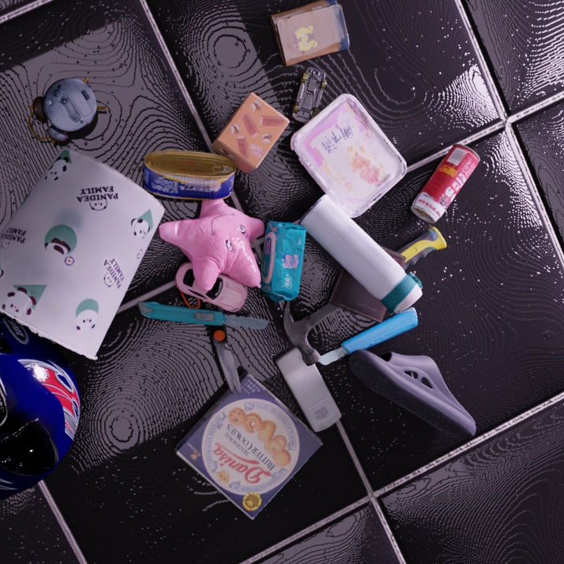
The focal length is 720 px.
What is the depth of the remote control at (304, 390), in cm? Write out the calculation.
Opposite edges: (288, 350), (329, 426)
True span parallel to the image plane ≈ 15.0 cm
Apparent span = √((329 - 288)² + (426 - 350)²) = 86 px
Depth = focal length · true span / apparent span = 720 · 15.0 / 86 = 125.6 cm
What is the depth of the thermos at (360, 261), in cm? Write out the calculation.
Opposite edges: (310, 208), (413, 304)
True span parallel to the image plane ≈ 22.9 cm
Apparent span = √((413 - 310)² + (304 - 208)²) = 141 px
Depth = focal length · true span / apparent span = 720 · 22.9 / 141 = 116.9 cm
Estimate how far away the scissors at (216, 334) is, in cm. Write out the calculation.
Opposite edges: (180, 267), (240, 387)
True span parallel to the image plane ≈ 22.5 cm
Apparent span = √((240 - 180)² + (387 - 267)²) = 134 px
Depth = focal length · true span / apparent span = 720 · 22.5 / 134 = 120.9 cm
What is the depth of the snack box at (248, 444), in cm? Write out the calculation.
Opposite edges: (284, 404), (211, 485)
True span parallel to the image plane ≈ 18.5 cm
Apparent span = √((284 - 211)² + (485 - 404)²) = 109 px
Depth = focal length · true span / apparent span = 720 · 18.5 / 109 = 122.2 cm
